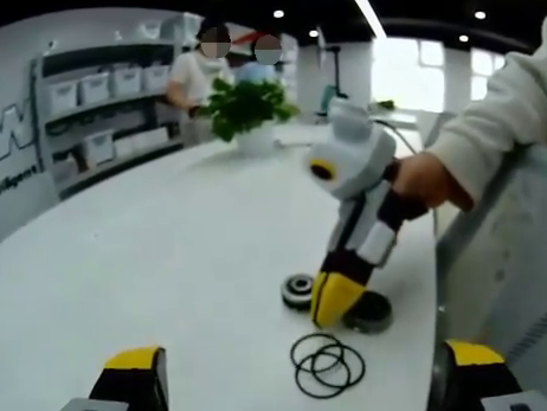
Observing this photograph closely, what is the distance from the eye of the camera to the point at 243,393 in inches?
6.05

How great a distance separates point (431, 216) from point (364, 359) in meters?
0.32

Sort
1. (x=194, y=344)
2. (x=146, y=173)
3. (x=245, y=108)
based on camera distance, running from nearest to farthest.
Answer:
(x=194, y=344)
(x=245, y=108)
(x=146, y=173)

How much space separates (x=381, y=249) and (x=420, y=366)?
0.358 feet

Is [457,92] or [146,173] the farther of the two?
[457,92]

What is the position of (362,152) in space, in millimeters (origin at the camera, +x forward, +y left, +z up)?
(202, -75, 47)

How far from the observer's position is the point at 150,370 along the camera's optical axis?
0.240 ft

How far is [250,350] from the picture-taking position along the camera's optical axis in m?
0.19

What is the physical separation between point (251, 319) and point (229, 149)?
1.00 m

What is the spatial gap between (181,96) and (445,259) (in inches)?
65.78

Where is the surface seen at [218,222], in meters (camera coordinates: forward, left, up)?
(0.439, 0.098, -0.028)

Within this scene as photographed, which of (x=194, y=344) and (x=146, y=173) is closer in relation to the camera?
(x=194, y=344)

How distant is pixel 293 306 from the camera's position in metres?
0.23

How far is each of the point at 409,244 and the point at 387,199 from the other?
0.548 ft

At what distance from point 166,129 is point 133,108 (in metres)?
0.49

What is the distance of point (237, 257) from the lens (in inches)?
13.06

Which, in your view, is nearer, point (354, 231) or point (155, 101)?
point (354, 231)

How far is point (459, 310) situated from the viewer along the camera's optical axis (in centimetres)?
21.3

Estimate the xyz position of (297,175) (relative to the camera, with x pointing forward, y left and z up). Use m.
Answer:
(0.648, -0.062, 0.077)

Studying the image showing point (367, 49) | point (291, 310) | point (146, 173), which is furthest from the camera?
point (367, 49)

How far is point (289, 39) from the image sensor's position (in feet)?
13.49

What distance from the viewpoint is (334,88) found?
1.94 metres

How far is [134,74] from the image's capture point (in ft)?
5.80
